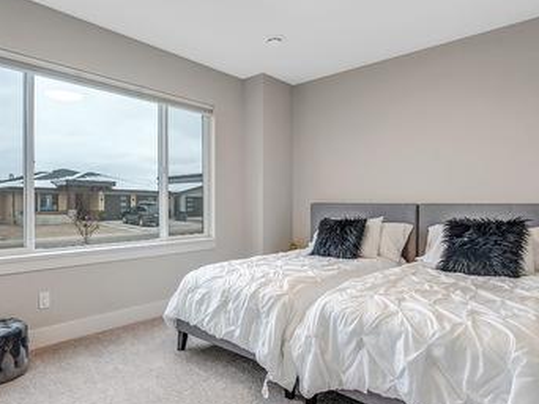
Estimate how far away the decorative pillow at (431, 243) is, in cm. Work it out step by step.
Edges: (442, 224), (426, 266)
True size ~ 36.2 cm
Apparent size = sqrt((442 - 426)**2 + (266 - 224)**2) = 45 px
Focal length ~ 370 px
Depth = focal length * true size / apparent size = 370 * 36.2 / 45 = 297.6 cm
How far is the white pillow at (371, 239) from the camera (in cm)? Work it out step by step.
Edges: (375, 217), (368, 258)
True size ~ 37.8 cm
Apparent size = sqrt((375 - 368)**2 + (258 - 217)**2) = 42 px
Depth = focal length * true size / apparent size = 370 * 37.8 / 42 = 333.0 cm
